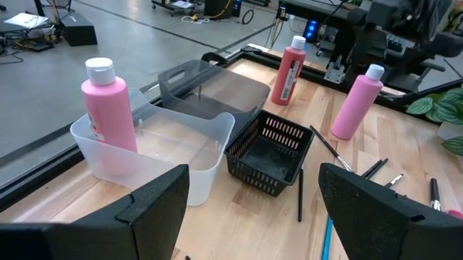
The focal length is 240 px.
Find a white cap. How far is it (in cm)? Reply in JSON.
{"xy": [100, 67], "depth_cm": 25.0}
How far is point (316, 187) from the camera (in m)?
0.390
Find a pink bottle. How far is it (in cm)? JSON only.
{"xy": [367, 86], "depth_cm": 44.8}
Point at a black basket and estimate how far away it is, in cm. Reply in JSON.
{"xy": [265, 152], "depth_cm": 44.4}
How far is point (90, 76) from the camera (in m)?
0.251
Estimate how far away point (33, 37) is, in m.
2.548
